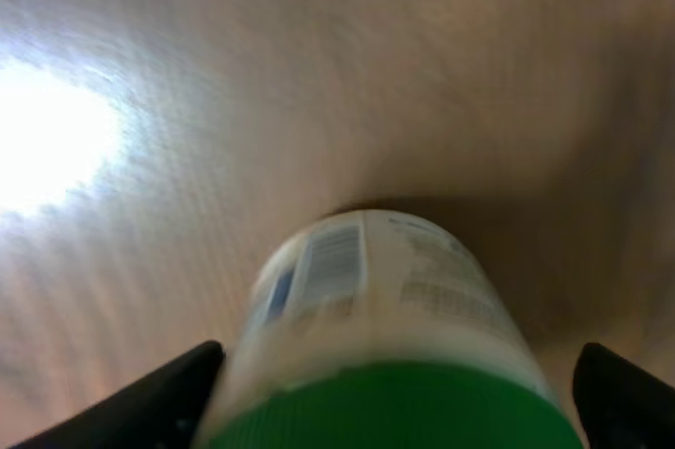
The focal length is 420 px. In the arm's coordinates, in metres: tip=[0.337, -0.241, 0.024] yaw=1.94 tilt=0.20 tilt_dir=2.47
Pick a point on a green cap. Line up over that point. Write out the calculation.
Green cap: at (394, 417)
Going straight down, the gripper lands at: (375, 292)
Offset right in the image ≈ -0.005 m (measured in the arm's xy plane; from this camera angle, the point appears right of the landing spot)
Offset up in the image ≈ 0.020 m (measured in the arm's xy plane; from this camera angle, the point appears below the landing spot)
Image right, in the arm's axes = (cos(yaw), sin(yaw)) = (cos(1.94), sin(1.94)) = (-0.361, 0.933)
Image up, in the arm's axes = (-sin(yaw), cos(yaw)) = (-0.933, -0.361)
Move = offset right · image right + offset up · image up = -0.005 · (-0.361, 0.933) + 0.020 · (-0.933, -0.361) = (-0.017, -0.012) m
Target = tip + move = (0.337, -0.241) + (-0.017, -0.012) = (0.320, -0.253) m
Length of the move = √((-0.017)² + (-0.012)²) = 0.021 m
Lined up before the move (within 0.02 m)? 0.021 ≥ 0.02, so no
